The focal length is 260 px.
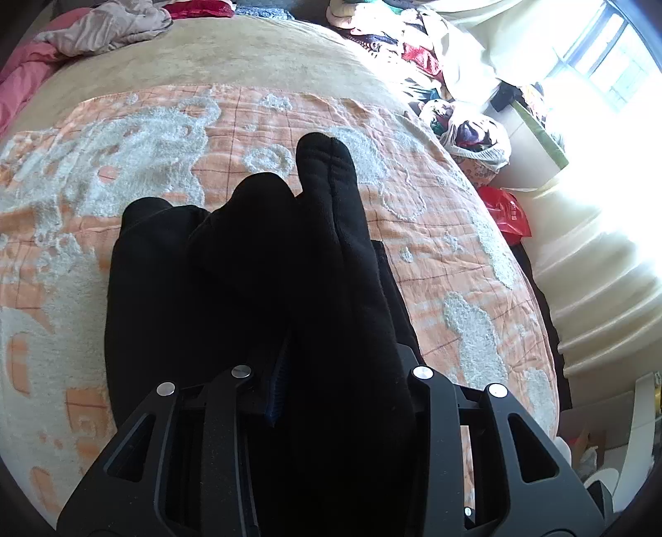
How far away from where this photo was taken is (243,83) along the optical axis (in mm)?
369

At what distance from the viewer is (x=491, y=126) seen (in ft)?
3.530

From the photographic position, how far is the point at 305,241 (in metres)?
0.089

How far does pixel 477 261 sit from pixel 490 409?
1.049 ft

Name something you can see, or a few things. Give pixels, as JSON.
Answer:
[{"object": "black garment", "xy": [256, 289]}, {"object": "window", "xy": [600, 57]}]

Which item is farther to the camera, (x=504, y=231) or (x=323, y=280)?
(x=504, y=231)

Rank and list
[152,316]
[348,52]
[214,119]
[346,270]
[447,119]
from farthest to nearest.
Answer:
[447,119]
[348,52]
[214,119]
[152,316]
[346,270]

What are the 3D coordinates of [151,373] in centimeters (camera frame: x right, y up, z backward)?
(-11.2, -6.9, -12.0)

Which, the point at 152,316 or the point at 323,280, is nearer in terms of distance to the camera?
the point at 323,280

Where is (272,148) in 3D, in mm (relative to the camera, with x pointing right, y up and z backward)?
(-73, 144, -291)

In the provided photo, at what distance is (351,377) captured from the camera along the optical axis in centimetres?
6.9

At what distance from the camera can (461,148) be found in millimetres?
1097

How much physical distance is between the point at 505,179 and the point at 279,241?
1678 mm

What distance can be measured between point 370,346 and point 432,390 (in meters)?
0.023

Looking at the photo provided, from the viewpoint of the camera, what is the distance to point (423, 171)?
38.7 centimetres

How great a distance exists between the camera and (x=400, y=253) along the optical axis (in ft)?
0.887

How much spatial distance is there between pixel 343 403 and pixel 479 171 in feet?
4.643

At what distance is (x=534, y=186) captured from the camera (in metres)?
1.093
